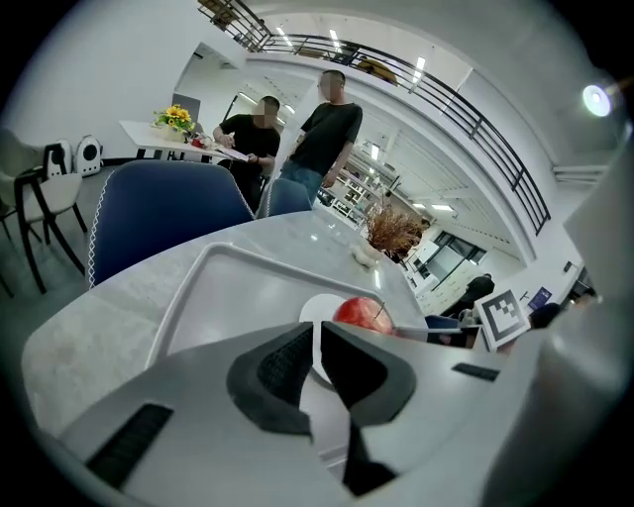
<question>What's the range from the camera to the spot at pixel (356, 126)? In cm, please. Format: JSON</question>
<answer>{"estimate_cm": 90.2}</answer>
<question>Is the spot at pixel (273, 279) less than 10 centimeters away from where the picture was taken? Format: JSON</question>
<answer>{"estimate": false}</answer>
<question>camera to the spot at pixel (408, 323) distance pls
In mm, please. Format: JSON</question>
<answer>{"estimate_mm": 392}</answer>
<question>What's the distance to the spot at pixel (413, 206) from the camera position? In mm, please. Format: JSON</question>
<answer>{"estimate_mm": 4684}</answer>
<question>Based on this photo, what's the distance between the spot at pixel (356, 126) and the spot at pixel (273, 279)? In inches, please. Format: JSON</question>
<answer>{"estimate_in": 48.8}</answer>
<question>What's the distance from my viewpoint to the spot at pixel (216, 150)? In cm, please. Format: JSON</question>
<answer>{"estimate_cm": 68.2}</answer>
